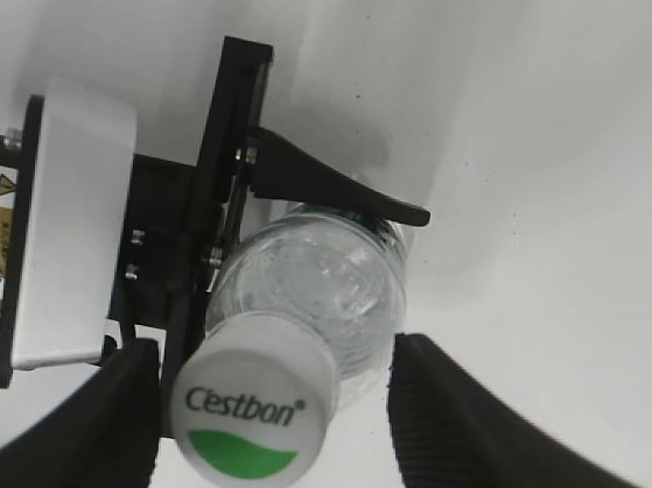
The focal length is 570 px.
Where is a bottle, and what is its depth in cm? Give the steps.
Pixel: (308, 303)
Edges: (207, 314), (372, 381)
Apparent span = √((372 − 207)² + (381 − 314)²) = 178 px
Actual span ≈ 4.9 cm
Distance = focal length × actual span ÷ apparent span = 570 × 4.9 ÷ 178 = 15.7 cm
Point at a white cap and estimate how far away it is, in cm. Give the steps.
Pixel: (253, 401)
Edges: (214, 481), (294, 322)
Apparent span = √((294 − 214)² + (481 − 322)²) = 178 px
Actual span ≈ 3.1 cm
Distance = focal length × actual span ÷ apparent span = 570 × 3.1 ÷ 178 = 9.9 cm
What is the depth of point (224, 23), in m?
0.26
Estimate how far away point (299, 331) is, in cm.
10.7
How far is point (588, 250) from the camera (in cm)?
24.8
